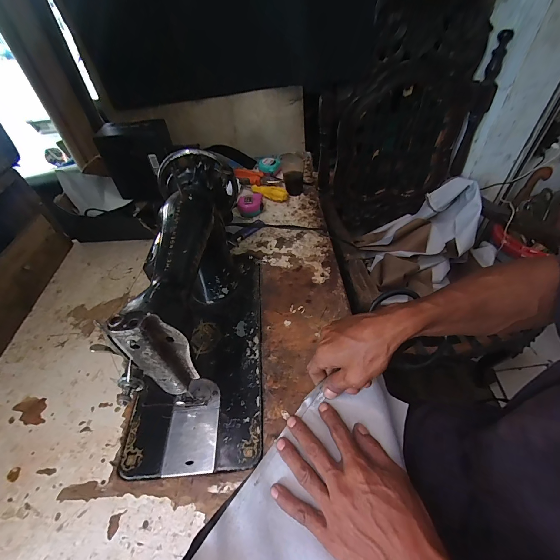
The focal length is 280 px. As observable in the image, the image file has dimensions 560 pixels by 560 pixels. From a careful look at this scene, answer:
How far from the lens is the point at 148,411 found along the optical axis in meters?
0.383

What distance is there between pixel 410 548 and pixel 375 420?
123 mm

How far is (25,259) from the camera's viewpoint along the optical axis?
2.114 feet

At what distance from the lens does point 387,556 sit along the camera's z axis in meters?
0.238

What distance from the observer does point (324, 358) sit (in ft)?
1.088

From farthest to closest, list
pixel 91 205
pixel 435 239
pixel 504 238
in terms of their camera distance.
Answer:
pixel 504 238 → pixel 435 239 → pixel 91 205

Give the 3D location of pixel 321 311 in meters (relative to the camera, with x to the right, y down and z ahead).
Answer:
(0.068, 0.053, 0.471)

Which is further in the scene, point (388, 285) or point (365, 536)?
point (388, 285)

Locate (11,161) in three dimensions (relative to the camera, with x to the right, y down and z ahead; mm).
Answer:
(-607, -267, 639)

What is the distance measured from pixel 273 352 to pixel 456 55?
891 mm

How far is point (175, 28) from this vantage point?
2.367 feet

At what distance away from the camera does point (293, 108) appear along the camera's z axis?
0.850 meters

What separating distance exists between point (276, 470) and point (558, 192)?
1.381m

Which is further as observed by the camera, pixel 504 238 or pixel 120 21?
pixel 504 238

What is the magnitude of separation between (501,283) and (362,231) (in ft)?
2.703

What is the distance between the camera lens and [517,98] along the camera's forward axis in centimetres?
76.6

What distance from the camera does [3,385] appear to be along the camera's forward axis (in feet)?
1.399

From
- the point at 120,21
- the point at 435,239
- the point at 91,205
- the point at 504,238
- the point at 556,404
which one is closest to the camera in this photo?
the point at 556,404

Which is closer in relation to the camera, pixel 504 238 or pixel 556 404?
pixel 556 404

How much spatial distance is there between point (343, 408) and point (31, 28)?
1.004 meters

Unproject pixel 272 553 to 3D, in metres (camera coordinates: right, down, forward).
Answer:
(-0.007, 0.269, 0.279)

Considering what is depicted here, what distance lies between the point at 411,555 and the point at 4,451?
1.578 feet

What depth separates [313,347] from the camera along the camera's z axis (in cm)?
43.0
